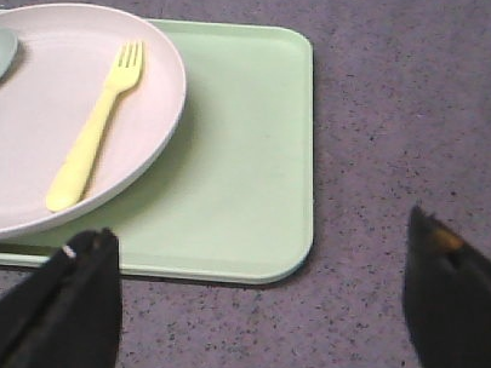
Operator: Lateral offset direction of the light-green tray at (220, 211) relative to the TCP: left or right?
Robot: Left
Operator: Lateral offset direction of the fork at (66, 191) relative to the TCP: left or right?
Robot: Left
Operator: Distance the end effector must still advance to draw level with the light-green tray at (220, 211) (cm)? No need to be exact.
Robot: 23 cm
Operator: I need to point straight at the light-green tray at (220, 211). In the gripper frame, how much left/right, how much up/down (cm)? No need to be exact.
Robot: 2 cm to the left and 13 cm down
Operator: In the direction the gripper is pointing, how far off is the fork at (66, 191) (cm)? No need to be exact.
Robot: 25 cm
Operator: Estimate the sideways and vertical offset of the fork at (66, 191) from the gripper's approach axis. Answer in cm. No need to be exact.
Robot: 12 cm to the left and 12 cm down
